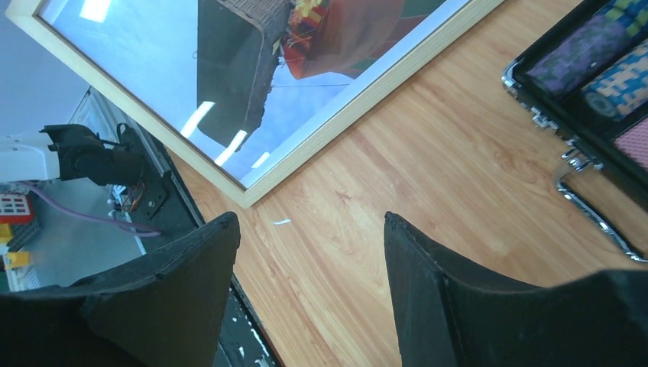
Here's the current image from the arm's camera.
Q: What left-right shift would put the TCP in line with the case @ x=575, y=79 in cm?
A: About 22.2 cm right, I think.
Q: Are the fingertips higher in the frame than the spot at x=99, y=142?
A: No.
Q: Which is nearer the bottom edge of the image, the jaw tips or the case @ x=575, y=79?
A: The jaw tips are closer to the bottom edge than the case @ x=575, y=79.
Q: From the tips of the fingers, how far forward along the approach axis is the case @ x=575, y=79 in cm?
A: 16.3 cm.
